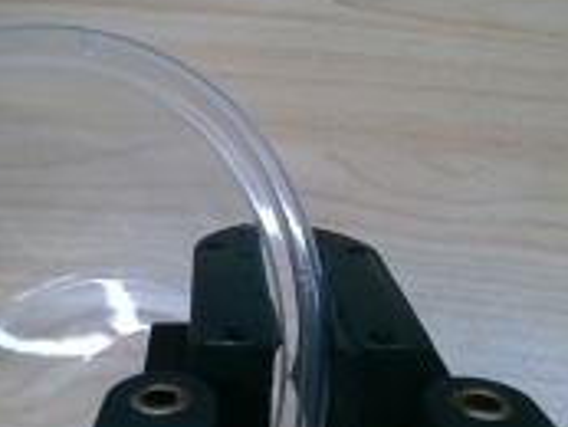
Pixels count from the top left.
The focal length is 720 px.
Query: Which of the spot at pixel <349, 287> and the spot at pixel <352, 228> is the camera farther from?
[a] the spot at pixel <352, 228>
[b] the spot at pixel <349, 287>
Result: [a] the spot at pixel <352, 228>
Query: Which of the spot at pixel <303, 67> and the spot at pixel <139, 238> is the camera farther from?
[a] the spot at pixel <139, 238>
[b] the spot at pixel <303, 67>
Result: [b] the spot at pixel <303, 67>
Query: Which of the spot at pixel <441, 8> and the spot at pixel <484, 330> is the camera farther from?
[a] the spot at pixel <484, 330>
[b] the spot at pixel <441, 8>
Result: [b] the spot at pixel <441, 8>
